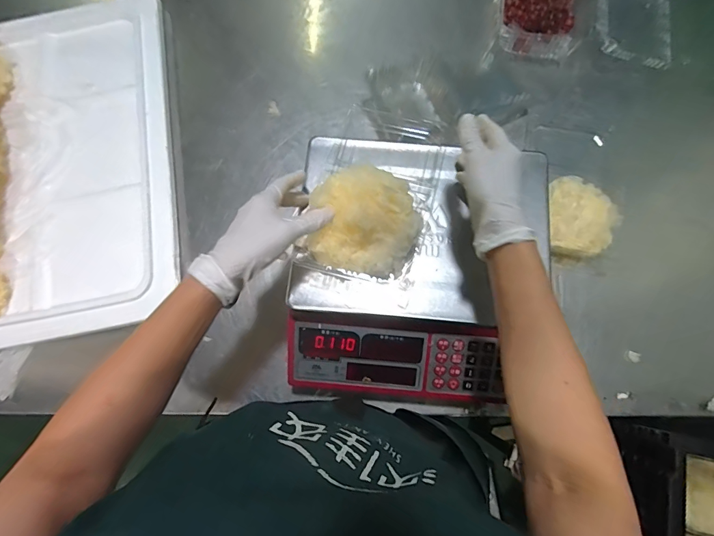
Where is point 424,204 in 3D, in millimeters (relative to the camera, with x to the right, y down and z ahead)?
(82, -77, 468)

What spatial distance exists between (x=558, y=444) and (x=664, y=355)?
13.03 inches

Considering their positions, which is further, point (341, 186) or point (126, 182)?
point (126, 182)

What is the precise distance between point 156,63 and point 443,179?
1.713 ft

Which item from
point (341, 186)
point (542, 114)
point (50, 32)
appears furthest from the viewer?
point (50, 32)

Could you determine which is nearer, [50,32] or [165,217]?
[165,217]

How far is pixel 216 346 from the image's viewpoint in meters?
0.539

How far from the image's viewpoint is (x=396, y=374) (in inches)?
18.65

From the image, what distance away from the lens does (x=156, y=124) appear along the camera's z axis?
0.610 metres

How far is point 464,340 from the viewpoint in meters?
0.457

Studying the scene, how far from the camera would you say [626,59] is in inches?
23.48

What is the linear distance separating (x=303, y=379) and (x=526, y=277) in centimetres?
29.3

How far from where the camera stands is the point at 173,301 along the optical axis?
0.337 m

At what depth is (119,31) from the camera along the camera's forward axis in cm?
65.1

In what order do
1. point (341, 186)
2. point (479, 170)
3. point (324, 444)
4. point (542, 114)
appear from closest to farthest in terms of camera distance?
point (324, 444)
point (479, 170)
point (341, 186)
point (542, 114)

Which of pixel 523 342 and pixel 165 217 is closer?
pixel 523 342

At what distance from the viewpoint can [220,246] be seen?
35.9 cm

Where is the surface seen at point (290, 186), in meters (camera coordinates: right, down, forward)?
(-0.072, -0.088, 0.417)

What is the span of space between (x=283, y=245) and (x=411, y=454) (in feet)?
0.744

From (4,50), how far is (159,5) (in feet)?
0.874

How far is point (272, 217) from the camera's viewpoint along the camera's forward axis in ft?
1.201

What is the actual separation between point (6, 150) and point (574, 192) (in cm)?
85.8

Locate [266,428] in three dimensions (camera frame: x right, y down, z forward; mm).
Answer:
(-73, 129, 311)
